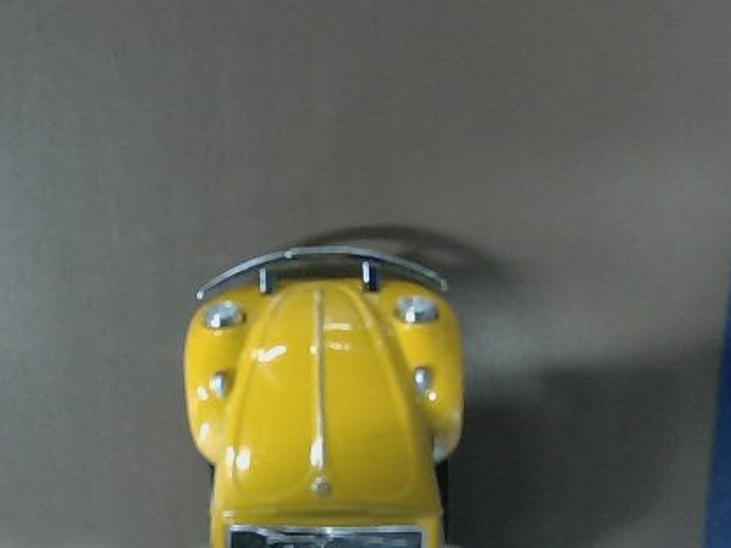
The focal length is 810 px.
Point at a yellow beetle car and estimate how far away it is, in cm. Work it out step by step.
Position in the image: (322, 350)
Opposite edges: (213, 495), (438, 495)
Apparent size = 438 - 213 = 225 px
Real size ≈ 3.5 cm
Depth = focal length × real size / apparent size = 810 × 3.5 / 225 = 12.6 cm
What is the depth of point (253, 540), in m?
0.127
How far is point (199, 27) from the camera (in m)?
0.150
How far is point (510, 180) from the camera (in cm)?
15.1
